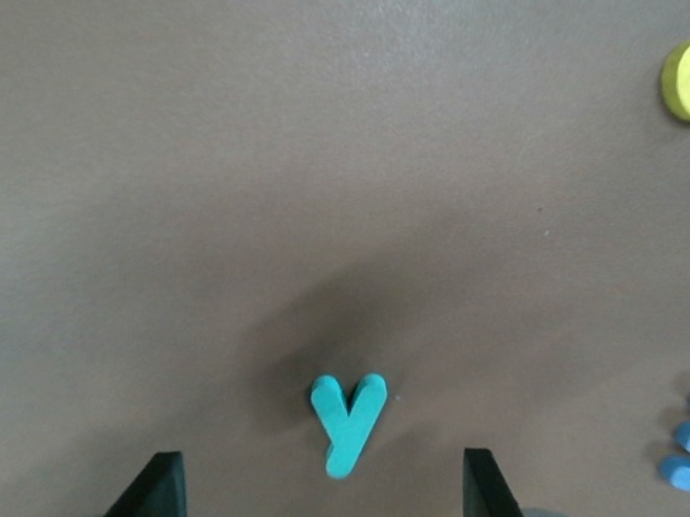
### How much extra distance from the camera does point x=388, y=401 have compared with point x=169, y=20? Use a full sentence.
Compared with point x=169, y=20, point x=388, y=401 is farther from the lens by 2.8 centimetres.

### How much extra distance from the camera does point x=97, y=503 have compared with point x=2, y=48? Use a full sentence.
Compared with point x=2, y=48, point x=97, y=503 is farther from the lens by 3.2 centimetres.

### Estimate depth: point x=363, y=106. Use a full sentence.
The camera sees point x=363, y=106 at a depth of 15.8 centimetres.

### the camera and point x=387, y=336 less than 10 centimetres apart?
no

